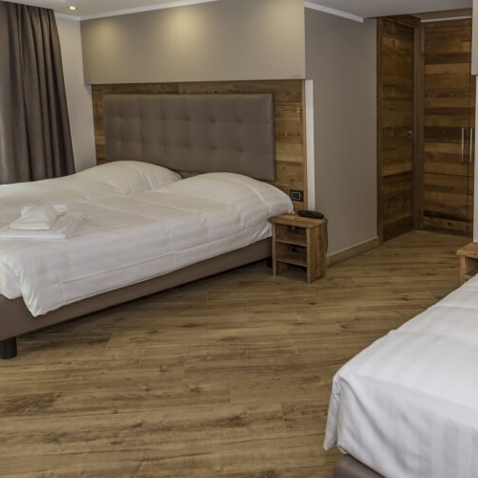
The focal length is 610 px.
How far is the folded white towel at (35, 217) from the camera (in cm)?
331.2
